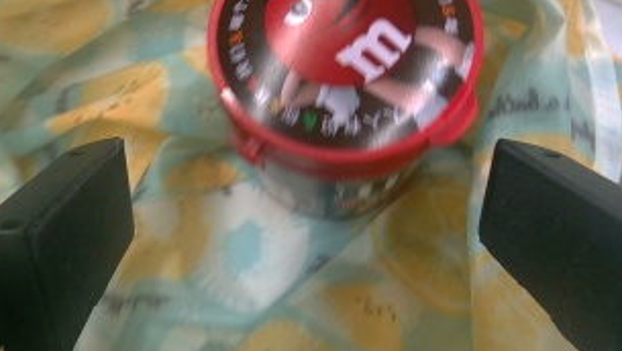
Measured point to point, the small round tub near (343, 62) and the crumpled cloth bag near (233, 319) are 9 cm apart.
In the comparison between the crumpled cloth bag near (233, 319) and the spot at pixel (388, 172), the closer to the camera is the spot at pixel (388, 172).
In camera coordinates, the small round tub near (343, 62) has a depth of 10 cm.
